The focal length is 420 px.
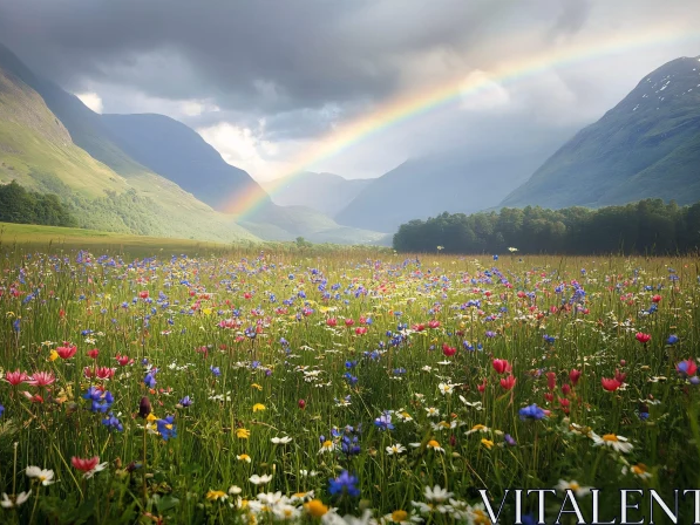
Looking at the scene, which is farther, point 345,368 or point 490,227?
point 490,227

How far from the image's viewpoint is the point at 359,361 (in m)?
4.50

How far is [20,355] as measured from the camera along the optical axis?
3.73 metres

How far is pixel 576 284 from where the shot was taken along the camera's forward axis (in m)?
7.32

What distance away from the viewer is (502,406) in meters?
3.14

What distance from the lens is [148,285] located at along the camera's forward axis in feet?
29.7

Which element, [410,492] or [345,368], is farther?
[345,368]

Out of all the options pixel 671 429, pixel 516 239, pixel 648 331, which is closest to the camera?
pixel 671 429

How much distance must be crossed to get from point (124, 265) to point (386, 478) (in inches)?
403

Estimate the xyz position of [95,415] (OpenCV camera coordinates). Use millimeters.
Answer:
(-1624, 977, 2559)

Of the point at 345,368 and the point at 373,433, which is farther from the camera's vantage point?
the point at 345,368

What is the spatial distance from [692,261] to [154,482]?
548 inches

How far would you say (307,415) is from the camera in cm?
328

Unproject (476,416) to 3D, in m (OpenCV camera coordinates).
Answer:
(0.95, 1.17, 3.23)

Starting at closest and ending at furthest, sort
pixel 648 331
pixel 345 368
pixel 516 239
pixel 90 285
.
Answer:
1. pixel 345 368
2. pixel 648 331
3. pixel 90 285
4. pixel 516 239

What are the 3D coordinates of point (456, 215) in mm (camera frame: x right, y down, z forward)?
(14961, -6694, 60477)

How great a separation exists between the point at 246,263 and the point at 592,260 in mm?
12532

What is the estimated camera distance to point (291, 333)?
5625 millimetres

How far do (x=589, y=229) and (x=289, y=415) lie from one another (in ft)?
173

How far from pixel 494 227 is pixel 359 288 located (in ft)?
176

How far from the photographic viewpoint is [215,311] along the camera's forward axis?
258 inches

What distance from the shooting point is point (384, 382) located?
13.4ft

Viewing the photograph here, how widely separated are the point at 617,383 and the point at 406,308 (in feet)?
15.1
